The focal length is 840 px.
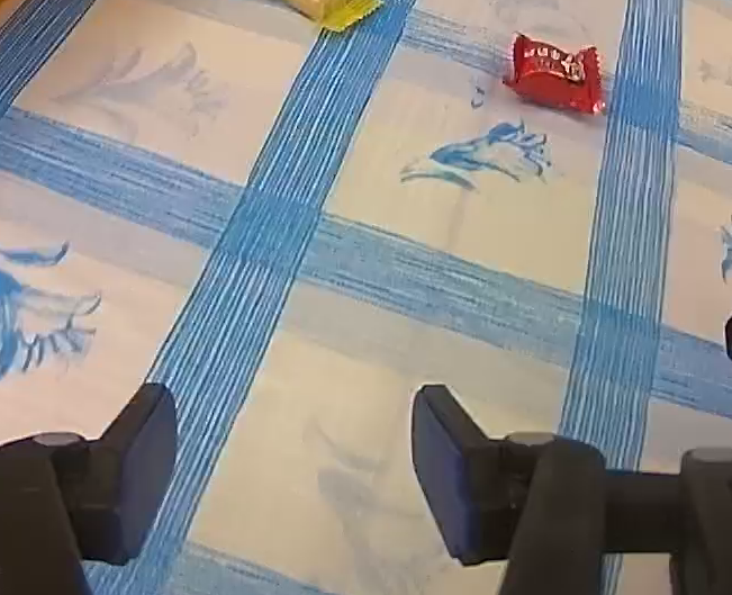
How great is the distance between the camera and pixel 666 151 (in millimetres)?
308

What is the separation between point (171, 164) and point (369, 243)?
2.78 inches

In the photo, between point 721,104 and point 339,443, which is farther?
point 721,104

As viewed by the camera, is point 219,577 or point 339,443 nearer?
point 219,577

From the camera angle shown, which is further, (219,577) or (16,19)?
(16,19)

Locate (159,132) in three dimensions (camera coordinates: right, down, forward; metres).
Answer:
(-0.070, -0.056, 0.275)

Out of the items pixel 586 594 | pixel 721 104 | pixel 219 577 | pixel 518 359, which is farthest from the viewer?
pixel 721 104

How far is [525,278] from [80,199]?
14.6 cm

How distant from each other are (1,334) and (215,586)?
96mm

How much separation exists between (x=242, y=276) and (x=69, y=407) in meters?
0.07

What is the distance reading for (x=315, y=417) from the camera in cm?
23.6

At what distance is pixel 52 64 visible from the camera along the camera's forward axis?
0.28 metres

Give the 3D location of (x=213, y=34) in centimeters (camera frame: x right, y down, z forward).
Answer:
(-5.7, -9.9, 30.2)

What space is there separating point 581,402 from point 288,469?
3.58 inches

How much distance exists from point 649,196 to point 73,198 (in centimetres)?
20.2

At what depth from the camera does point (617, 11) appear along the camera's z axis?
1.136 feet

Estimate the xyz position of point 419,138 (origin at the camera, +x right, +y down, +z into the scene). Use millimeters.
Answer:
(19, -55, 291)

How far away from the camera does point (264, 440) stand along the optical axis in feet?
0.75

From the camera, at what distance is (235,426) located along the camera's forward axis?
0.756 feet

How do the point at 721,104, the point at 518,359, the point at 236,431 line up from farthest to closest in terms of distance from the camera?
1. the point at 721,104
2. the point at 518,359
3. the point at 236,431

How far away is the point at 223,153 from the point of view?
27.5 centimetres

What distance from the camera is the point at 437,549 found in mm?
222

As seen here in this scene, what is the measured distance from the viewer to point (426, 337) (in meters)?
0.25
